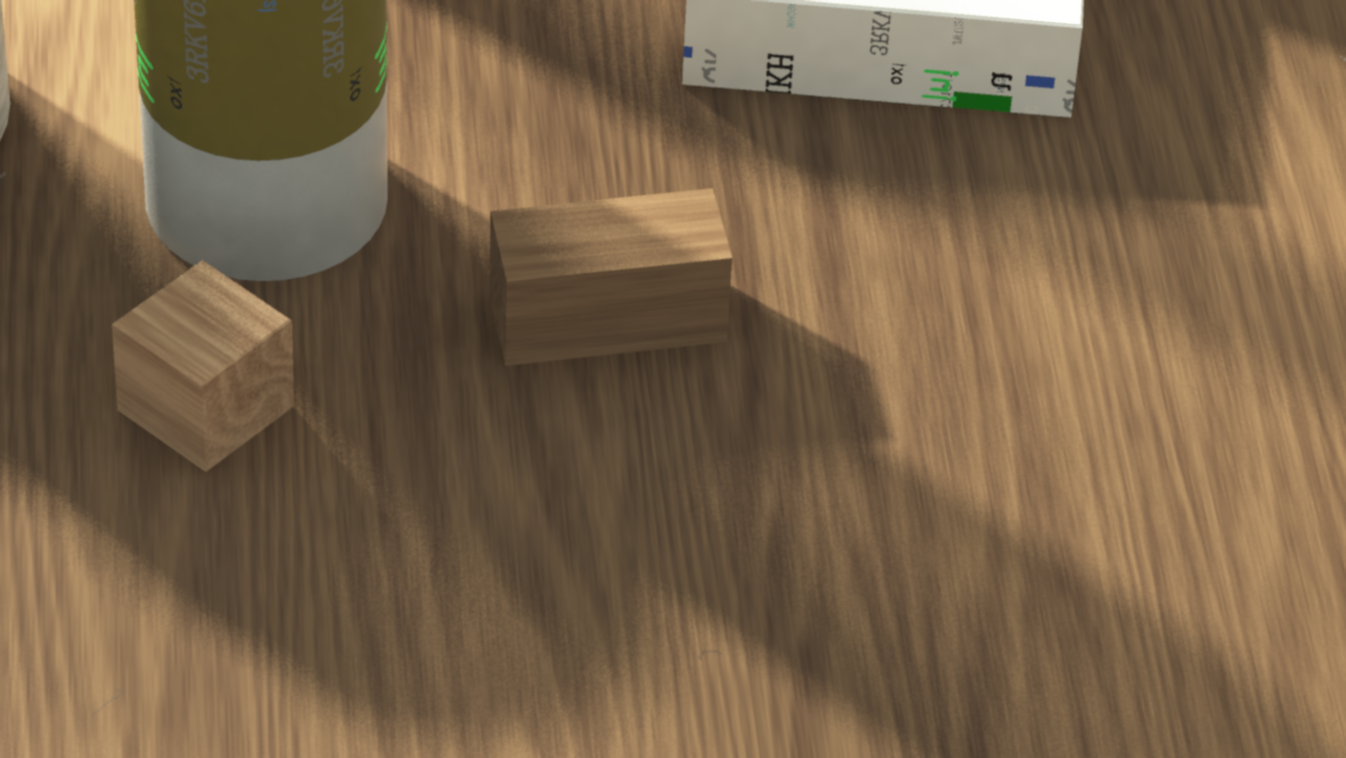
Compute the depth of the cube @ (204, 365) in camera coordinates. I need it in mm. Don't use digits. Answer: One thousand one hundred thirty-four millimetres
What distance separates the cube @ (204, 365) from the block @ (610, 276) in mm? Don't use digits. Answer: One hundred millimetres
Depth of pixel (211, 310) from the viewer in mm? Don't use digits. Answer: One thousand one hundred forty-seven millimetres
